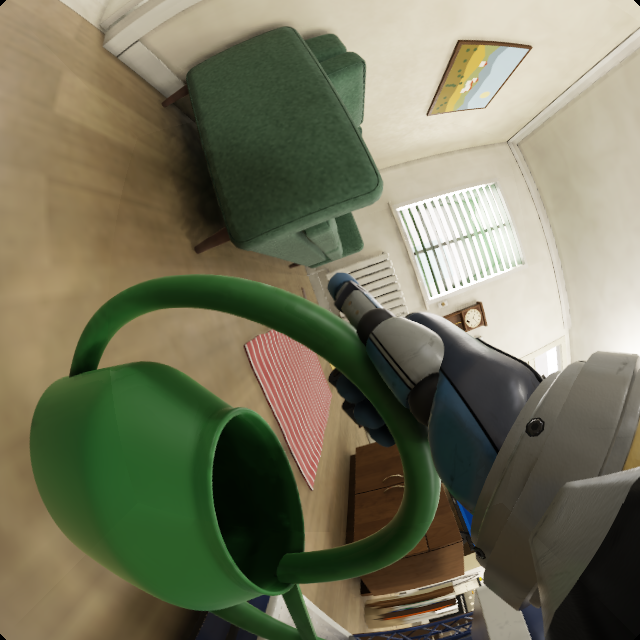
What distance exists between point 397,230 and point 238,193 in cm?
230.2

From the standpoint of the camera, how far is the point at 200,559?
0.084 meters

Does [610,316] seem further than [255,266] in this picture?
Yes

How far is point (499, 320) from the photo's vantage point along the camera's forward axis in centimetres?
263.0

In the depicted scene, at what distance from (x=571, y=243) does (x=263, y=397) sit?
344.3 centimetres

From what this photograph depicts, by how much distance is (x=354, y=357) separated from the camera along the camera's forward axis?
102 mm

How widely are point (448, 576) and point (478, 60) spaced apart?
283.7 centimetres

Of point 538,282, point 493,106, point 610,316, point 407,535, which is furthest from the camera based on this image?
point 538,282

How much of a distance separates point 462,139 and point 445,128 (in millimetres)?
492

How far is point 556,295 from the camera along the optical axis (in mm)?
2474

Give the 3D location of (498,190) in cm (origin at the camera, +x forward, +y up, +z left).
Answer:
(242.6, 151.5, -208.9)

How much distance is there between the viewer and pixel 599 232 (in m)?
1.533

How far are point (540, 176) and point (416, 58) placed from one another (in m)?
2.391

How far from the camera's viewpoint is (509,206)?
2.415 meters

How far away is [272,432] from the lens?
0.164 m

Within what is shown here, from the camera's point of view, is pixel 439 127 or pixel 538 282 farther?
pixel 538 282

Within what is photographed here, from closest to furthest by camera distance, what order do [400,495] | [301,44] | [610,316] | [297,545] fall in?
[297,545] < [301,44] < [400,495] < [610,316]

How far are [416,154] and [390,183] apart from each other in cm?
44.4

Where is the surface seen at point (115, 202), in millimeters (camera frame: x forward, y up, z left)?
(449, 267, 465)

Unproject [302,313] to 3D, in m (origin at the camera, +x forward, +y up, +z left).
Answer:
(0.107, 0.003, 0.007)

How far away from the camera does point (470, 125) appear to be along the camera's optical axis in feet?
5.919

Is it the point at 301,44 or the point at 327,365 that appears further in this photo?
the point at 327,365

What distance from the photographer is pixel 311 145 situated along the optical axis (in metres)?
0.627
